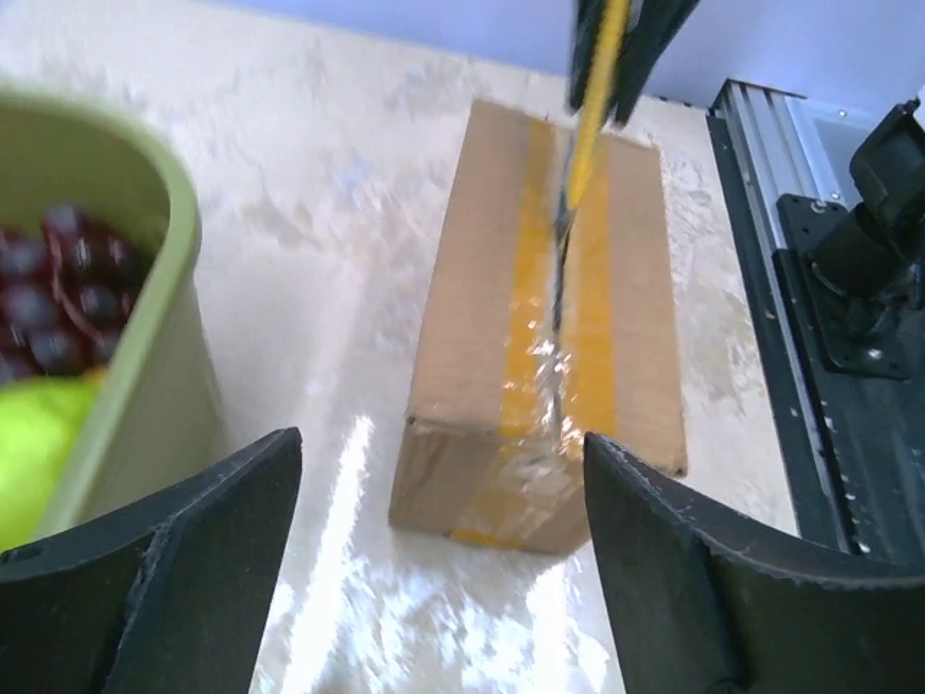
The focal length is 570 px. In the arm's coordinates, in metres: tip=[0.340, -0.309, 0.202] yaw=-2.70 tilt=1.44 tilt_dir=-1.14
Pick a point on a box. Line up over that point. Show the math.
Box: pixel (509, 396)
Where the gripper would land: (414, 593)
Error right in the picture ≈ 0.030 m
Error up in the picture ≈ 0.045 m
Picture right, in the arm's axes = (cos(yaw), sin(yaw)) = (cos(-2.70), sin(-2.70)) = (-0.904, -0.427)
Picture up, in the arm's axes = (-sin(yaw), cos(yaw)) = (0.427, -0.904)
Move = error right * picture right + error up * picture up = 0.030 * (-0.904, -0.427) + 0.045 * (0.427, -0.904) = (-0.008, -0.053) m
New position = tip + move = (0.340, -0.309) + (-0.008, -0.053) = (0.332, -0.362) m
Distance to move = sqrt((-0.008)^2 + (-0.053)^2) = 0.054 m
Lined up before the move (within 0.02 m)? 0.054 >= 0.02, so no
